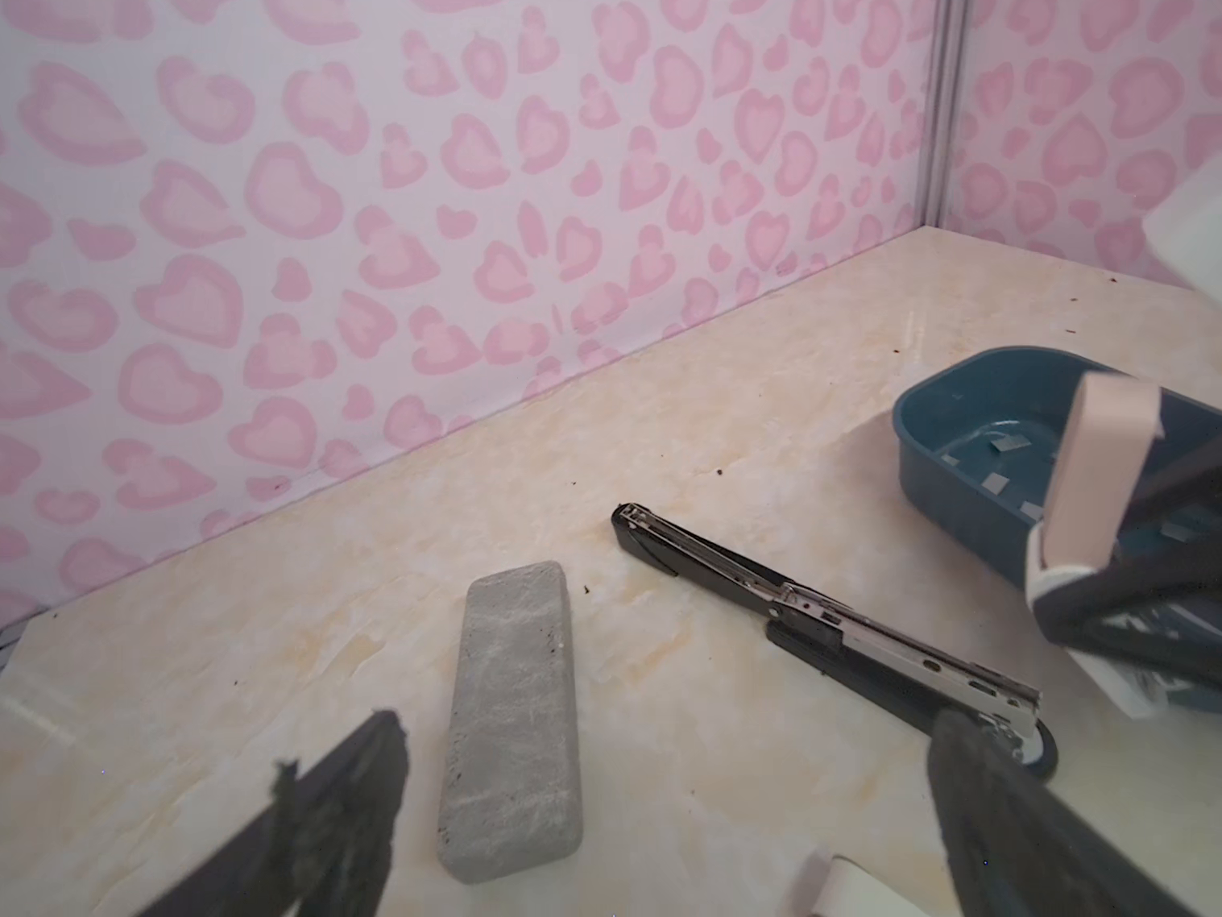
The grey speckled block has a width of 2.8 inches.
